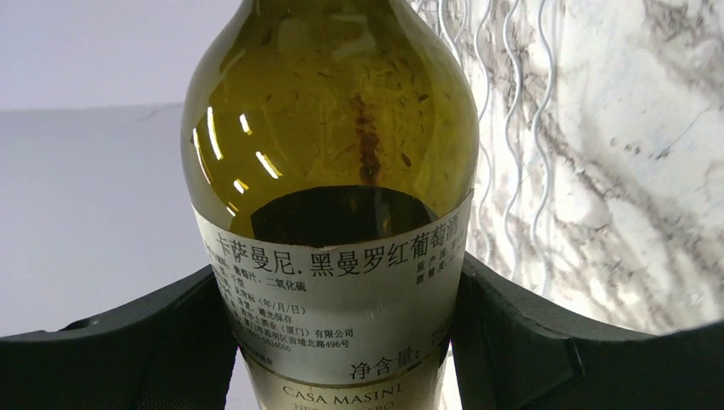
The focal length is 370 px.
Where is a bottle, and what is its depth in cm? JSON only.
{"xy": [330, 123], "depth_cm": 6.7}
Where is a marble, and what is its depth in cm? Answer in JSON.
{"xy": [597, 224], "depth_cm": 30.6}
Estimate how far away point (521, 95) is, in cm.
36.3
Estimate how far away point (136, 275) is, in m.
0.579
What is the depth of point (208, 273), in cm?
11.1
